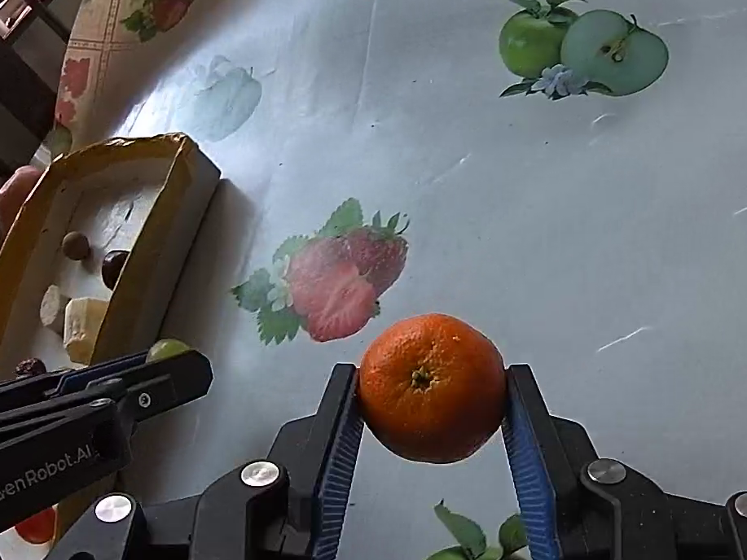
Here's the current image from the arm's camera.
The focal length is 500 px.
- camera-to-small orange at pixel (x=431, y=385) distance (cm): 10.1
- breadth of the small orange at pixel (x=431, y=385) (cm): 3.2
